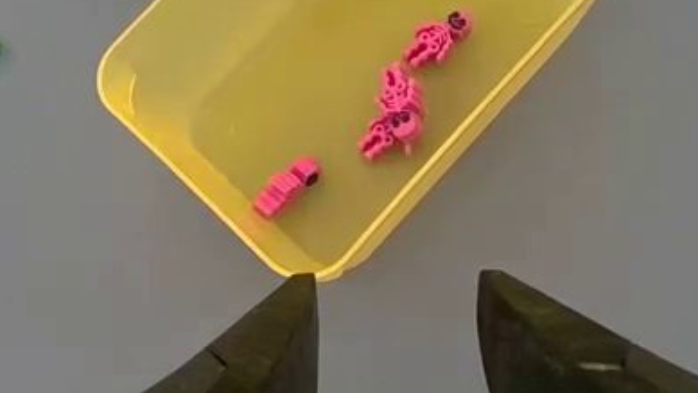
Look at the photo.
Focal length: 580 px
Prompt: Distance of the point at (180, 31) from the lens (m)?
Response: 0.245 metres.

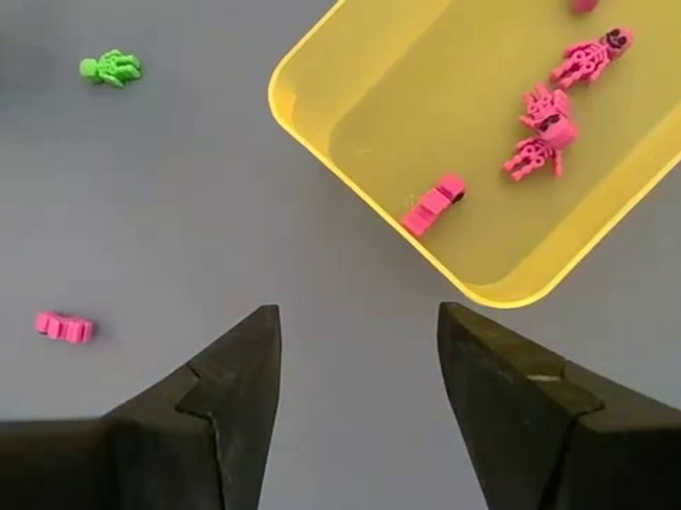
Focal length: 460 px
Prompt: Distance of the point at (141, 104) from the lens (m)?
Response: 0.261 metres.

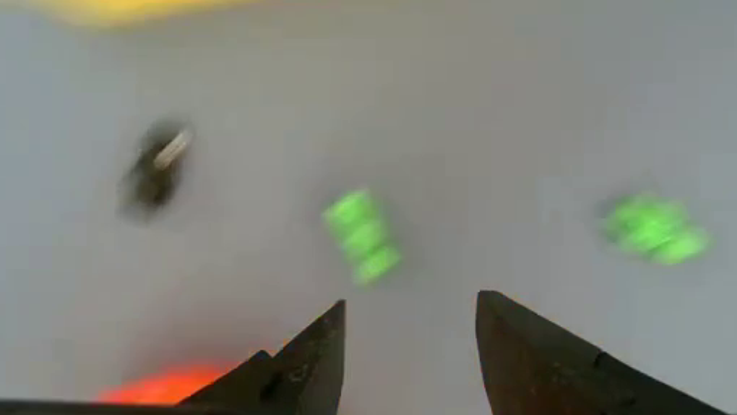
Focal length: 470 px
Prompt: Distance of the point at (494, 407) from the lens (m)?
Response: 0.091 metres.

